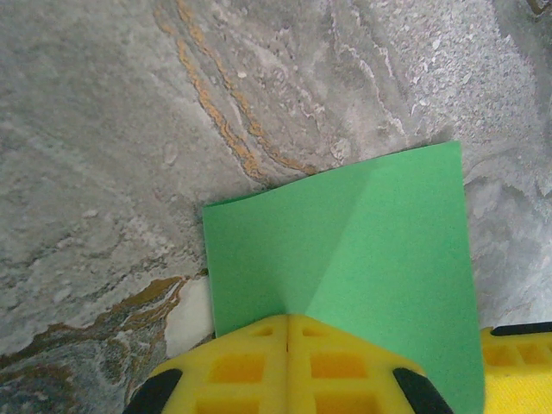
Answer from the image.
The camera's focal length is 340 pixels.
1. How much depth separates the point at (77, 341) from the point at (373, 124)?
Approx. 0.032 meters.
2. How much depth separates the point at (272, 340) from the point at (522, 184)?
Approx. 0.093 meters.
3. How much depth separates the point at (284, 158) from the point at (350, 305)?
Approx. 0.023 meters.
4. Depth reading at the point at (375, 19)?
Approx. 0.087 meters.
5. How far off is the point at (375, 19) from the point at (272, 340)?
Approx. 0.083 meters.
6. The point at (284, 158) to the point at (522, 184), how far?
Approx. 0.149 meters.
